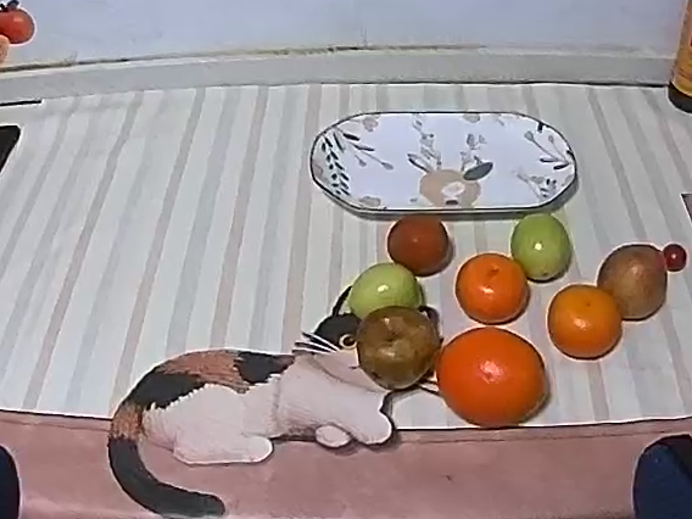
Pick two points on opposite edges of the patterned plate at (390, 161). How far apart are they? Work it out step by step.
Actual span ~ 27.5 cm
Edge pixels: (311, 163), (574, 163)
Apparent span = 574 - 311 = 263 px
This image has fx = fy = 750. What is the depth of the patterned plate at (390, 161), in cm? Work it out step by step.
Distance from the camera = focal length * actual span / apparent span = 750 * 27.5 / 263 = 78.4 cm
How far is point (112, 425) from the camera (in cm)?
57.8
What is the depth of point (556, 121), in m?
0.83
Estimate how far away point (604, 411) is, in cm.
56.3
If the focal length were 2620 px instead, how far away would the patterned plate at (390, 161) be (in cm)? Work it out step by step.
Distance from the camera = focal length * actual span / apparent span = 2620 * 27.5 / 263 = 274.0 cm
